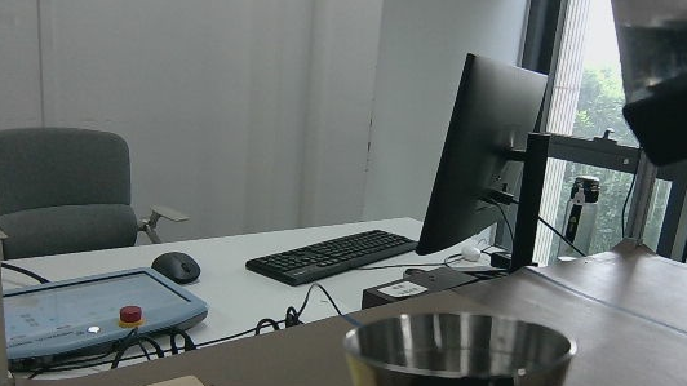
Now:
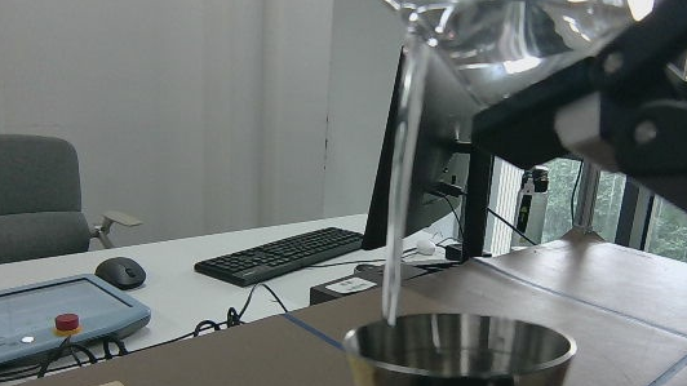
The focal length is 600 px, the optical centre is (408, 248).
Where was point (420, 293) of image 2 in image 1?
[473, 300]
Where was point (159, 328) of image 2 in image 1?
[215, 324]
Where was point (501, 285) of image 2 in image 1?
[554, 296]
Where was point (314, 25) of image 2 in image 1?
[362, 28]
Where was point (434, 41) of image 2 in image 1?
moved
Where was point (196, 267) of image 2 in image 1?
[248, 265]
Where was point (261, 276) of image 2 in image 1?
[311, 276]
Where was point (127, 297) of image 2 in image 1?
[185, 292]
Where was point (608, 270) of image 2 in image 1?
[661, 284]
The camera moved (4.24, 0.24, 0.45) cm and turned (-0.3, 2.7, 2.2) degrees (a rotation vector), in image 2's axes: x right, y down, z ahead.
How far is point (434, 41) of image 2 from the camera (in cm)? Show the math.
In image 1: it moved, so can't triangulate
Depth ≈ 12.9 cm
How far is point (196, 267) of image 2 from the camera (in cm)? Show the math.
In image 1: (248, 265)
Lens distortion: small
With the camera's turn undone = (248, 265) rotated by (0.3, -2.7, -2.2) degrees = (218, 269)
Disparity in x = 218 − 196 = 22 px
Pixels from centre = 218 − 408 = -190 px
Depth = (focal length × move right − pixels from centre × move ahead) ÷ disparity = (600 × 4.24 − (-190) × 0.45) ÷ 22 = (2544 − (-85.5)) ÷ 22 = 2629.5 ÷ 22 = 119.5 cm
